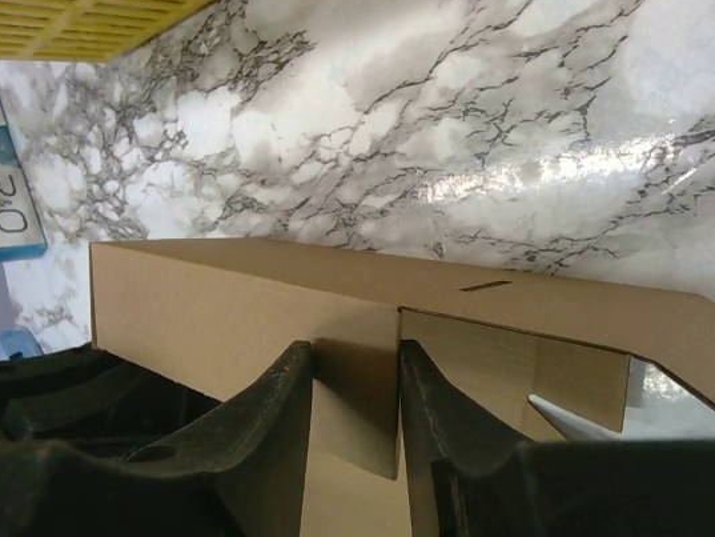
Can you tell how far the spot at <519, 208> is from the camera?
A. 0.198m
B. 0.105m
A.
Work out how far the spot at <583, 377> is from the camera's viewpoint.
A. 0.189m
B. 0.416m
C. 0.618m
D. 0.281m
A.
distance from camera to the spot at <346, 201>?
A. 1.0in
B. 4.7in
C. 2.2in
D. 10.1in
D.
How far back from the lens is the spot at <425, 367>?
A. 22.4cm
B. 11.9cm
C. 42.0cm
B.
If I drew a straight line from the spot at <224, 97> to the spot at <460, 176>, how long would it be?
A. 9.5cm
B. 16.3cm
B.
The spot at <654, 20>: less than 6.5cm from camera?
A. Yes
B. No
B.
